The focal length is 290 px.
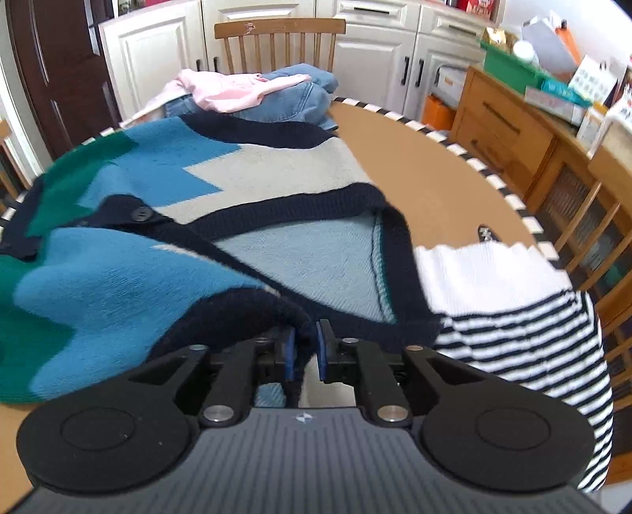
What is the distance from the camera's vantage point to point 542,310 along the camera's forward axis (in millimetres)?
215

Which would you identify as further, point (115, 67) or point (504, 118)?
point (115, 67)

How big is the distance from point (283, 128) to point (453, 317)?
1.014 feet

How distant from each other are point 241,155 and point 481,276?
30.8 cm

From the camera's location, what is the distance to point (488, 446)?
40 mm

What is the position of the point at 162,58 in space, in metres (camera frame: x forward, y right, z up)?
(0.880, -0.577, 0.801)

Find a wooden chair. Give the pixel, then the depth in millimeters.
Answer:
[276,40], 853 millimeters

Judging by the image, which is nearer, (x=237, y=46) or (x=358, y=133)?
(x=358, y=133)

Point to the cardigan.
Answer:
(165, 221)

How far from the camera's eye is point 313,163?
1.119 feet

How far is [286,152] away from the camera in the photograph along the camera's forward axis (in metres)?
0.36

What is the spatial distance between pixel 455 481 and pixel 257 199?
299 millimetres

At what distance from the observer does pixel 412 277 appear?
0.24 metres

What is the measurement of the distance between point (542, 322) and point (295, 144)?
1.163 feet

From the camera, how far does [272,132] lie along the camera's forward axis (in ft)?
1.21

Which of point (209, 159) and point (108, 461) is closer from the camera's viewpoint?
point (108, 461)

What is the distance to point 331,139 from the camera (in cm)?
36.1

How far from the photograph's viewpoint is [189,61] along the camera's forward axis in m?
0.92

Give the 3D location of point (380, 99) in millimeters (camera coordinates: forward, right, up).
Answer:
(1140, 331, 702)
